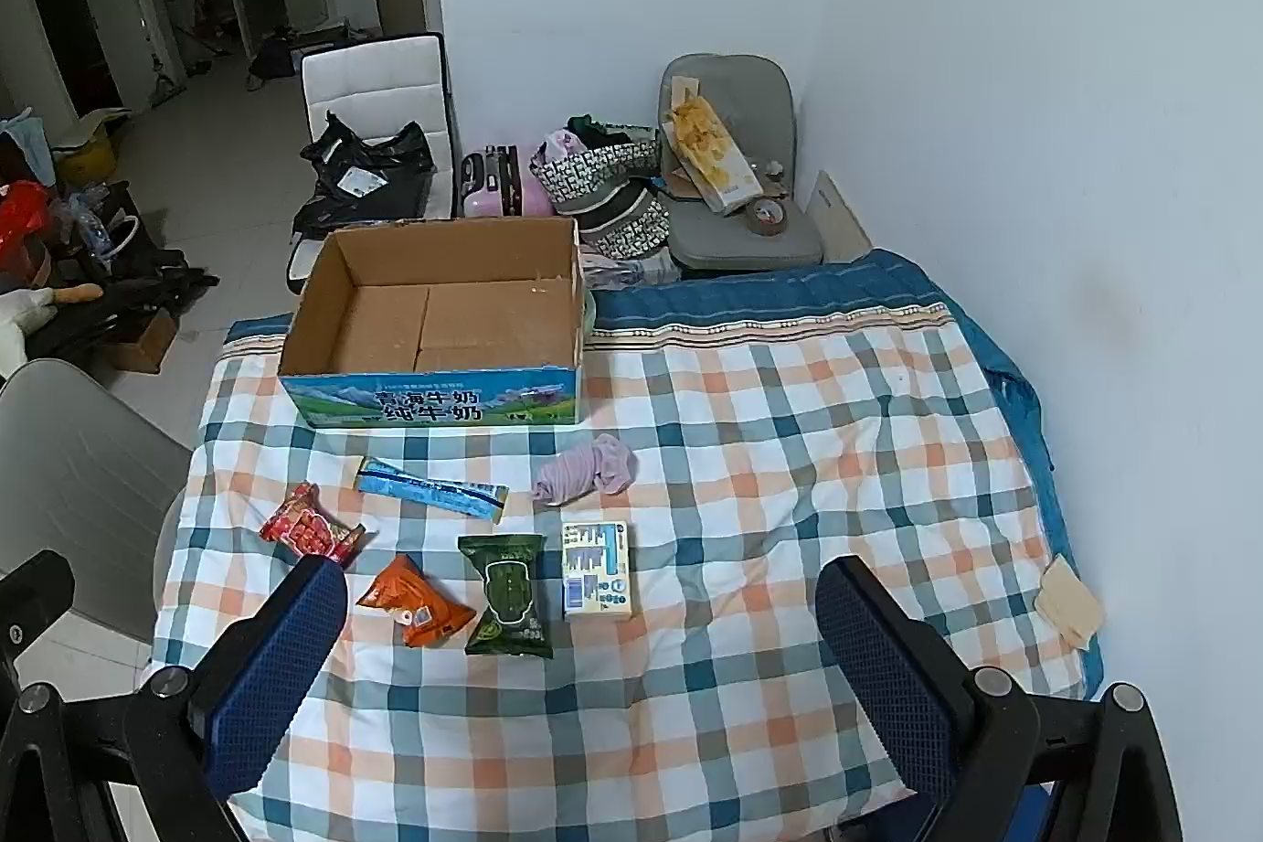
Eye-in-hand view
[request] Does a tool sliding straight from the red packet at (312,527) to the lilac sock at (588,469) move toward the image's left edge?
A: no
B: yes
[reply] A: no
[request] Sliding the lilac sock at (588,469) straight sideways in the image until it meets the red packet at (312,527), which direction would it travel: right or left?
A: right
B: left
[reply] B: left
